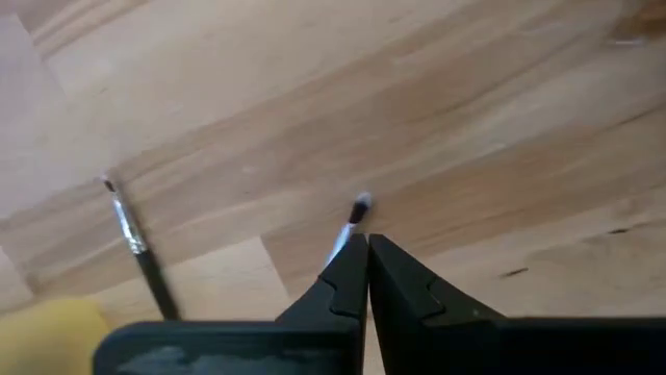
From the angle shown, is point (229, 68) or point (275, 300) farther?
point (275, 300)

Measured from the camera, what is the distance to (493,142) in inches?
4.77

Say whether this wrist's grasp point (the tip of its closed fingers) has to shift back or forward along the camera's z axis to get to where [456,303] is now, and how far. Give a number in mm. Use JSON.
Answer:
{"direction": "back", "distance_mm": 48}

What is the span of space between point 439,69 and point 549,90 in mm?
37

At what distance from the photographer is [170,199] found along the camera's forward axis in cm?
15.4

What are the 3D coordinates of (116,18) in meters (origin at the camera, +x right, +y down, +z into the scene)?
(-0.091, -0.068, 0.135)

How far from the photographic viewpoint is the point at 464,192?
0.420 feet

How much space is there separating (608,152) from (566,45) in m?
0.040

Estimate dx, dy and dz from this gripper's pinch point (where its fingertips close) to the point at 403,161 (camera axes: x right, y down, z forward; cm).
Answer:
(1.4, -2.8, 2.0)

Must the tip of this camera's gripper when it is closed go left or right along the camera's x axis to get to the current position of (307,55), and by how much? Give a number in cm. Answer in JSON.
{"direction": "left", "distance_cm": 2.3}

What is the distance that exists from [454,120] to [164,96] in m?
0.117

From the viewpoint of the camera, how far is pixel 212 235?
0.155 meters

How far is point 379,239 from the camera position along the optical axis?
99 millimetres

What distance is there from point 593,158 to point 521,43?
48 millimetres

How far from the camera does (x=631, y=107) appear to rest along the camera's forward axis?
11.0 centimetres

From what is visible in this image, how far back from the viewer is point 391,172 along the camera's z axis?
0.131 meters

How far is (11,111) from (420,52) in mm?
187

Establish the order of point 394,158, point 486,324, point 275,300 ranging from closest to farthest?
point 486,324
point 394,158
point 275,300

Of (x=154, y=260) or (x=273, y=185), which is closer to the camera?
(x=273, y=185)

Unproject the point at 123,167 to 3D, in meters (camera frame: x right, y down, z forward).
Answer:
(-0.100, -0.009, 0.154)

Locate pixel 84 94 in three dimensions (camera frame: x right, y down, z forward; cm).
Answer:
(-11.3, -4.1, 14.7)

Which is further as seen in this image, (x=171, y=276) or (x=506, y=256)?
(x=171, y=276)

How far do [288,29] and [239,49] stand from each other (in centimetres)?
2.1

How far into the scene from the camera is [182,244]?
159 millimetres

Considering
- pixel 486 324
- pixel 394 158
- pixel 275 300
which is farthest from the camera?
pixel 275 300

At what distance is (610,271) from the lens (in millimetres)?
126

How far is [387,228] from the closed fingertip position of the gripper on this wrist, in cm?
3.0
